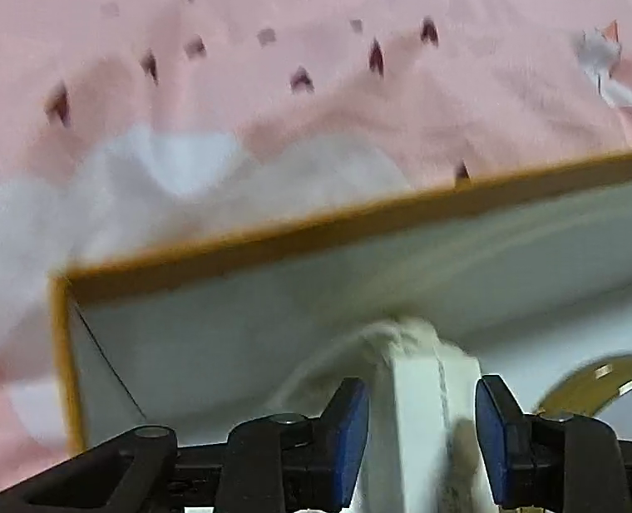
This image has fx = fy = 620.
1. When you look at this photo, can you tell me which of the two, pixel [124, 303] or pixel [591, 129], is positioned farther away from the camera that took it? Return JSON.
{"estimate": "pixel [591, 129]"}
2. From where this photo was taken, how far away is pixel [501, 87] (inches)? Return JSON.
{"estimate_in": 11.0}
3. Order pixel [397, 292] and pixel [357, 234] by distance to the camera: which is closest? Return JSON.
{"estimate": "pixel [357, 234]"}
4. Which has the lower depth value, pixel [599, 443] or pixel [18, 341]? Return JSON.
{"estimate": "pixel [599, 443]"}
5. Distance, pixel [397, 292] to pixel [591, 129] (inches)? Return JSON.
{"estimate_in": 5.8}
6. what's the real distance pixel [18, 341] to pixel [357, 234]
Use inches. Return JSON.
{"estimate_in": 5.1}
